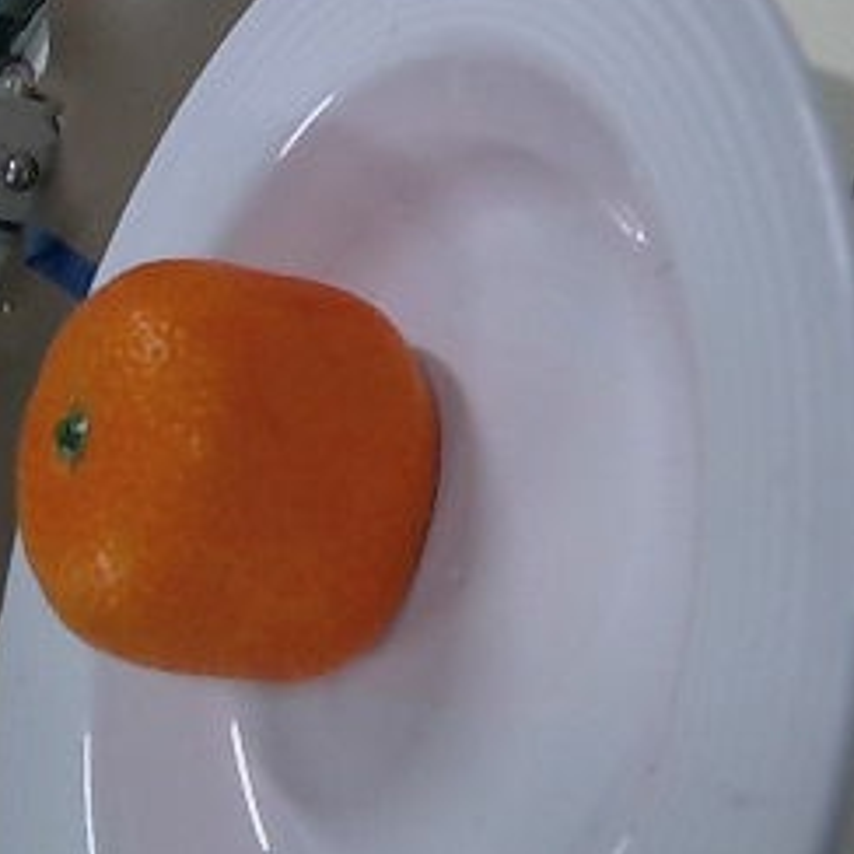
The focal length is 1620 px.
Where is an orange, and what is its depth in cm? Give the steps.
Location: (232, 463)
Edges: (21, 438), (431, 506)
Size in the image = sqrt((431 - 21)**2 + (506 - 438)**2) = 416 px
Real size ~ 6.4 cm
Distance = focal length * real size / size in the image = 1620 * 6.4 / 416 = 24.9 cm
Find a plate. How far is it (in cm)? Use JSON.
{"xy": [656, 442], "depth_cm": 21.9}
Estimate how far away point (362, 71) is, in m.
0.256
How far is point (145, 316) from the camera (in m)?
0.239
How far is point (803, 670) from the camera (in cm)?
14.6
